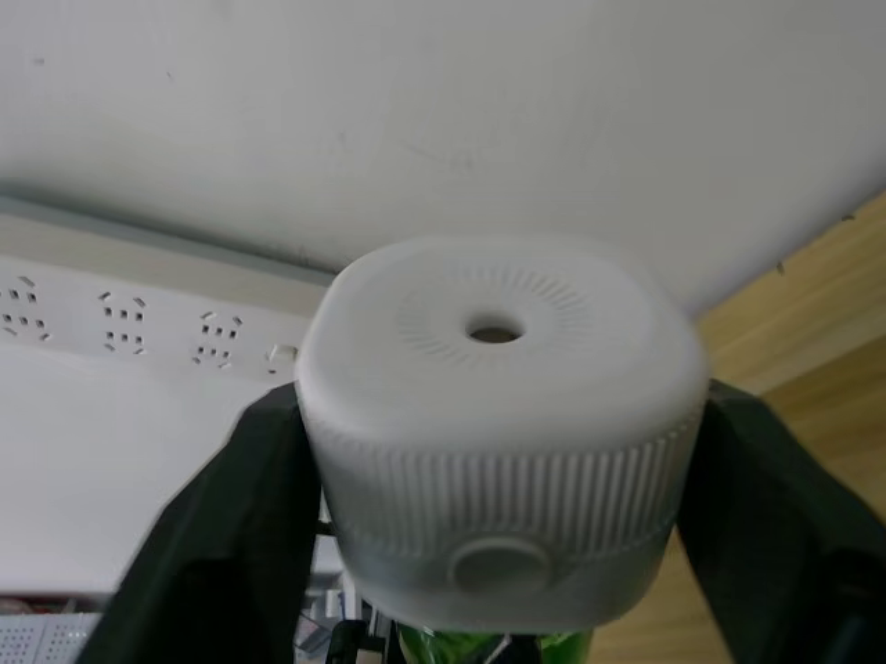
Q1. Jaw opening for the mosquito repellent heater at 503,390?
1) 12.9 cm
2) 8.0 cm
3) 3.1 cm
4) 5.0 cm
A1. 4

Q2. What's the depth to the mosquito repellent heater at 503,390?
1) 11.4 cm
2) 6.5 cm
A2. 2

